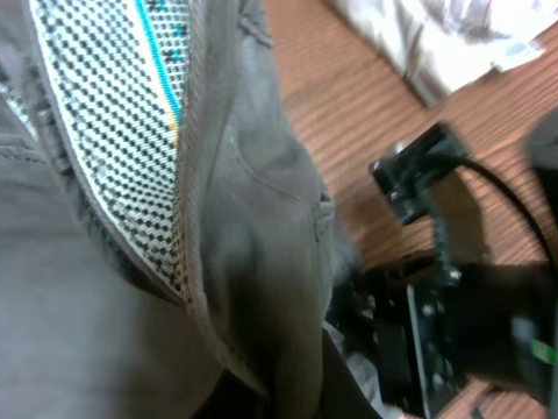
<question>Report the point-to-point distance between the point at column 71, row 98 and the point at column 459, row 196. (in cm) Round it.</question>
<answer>20</answer>
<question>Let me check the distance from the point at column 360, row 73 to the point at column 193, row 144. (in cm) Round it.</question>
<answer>18</answer>
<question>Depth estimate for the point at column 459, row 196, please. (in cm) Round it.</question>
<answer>19</answer>
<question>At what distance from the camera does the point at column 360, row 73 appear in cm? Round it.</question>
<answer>31</answer>
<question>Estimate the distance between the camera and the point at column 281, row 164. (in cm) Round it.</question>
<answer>20</answer>
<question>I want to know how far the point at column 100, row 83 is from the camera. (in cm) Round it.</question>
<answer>18</answer>
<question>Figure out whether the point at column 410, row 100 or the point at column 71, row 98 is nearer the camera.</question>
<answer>point at column 71, row 98</answer>
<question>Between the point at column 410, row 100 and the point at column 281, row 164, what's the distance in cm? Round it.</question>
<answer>17</answer>
